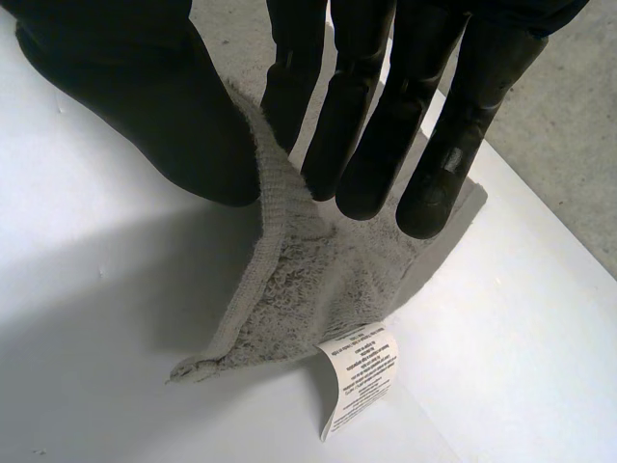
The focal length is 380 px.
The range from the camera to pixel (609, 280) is 56 cm.
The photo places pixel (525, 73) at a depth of 58 cm.
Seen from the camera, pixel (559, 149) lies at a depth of 58 cm.
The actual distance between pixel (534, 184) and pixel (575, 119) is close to 11 cm.
